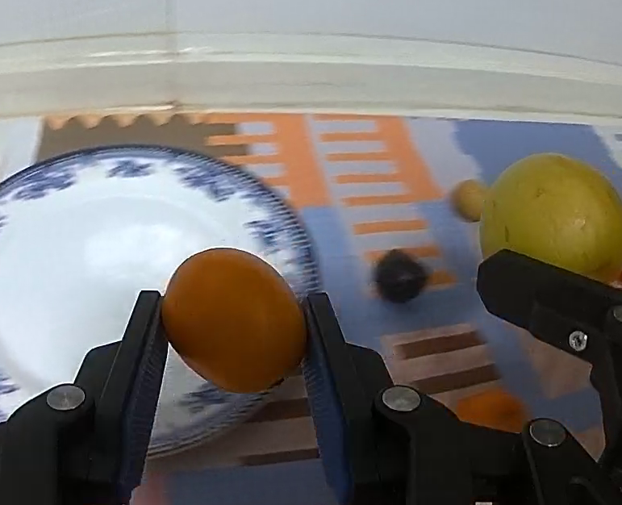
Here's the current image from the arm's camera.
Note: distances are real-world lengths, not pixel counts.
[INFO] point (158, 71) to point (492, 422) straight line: 34.1 cm
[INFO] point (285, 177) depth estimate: 34.1 cm
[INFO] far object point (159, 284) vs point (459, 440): point (159, 284)
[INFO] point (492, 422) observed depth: 23.0 cm
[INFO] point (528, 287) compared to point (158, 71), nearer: point (528, 287)
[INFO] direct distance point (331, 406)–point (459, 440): 2.5 cm
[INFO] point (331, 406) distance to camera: 9.0 cm
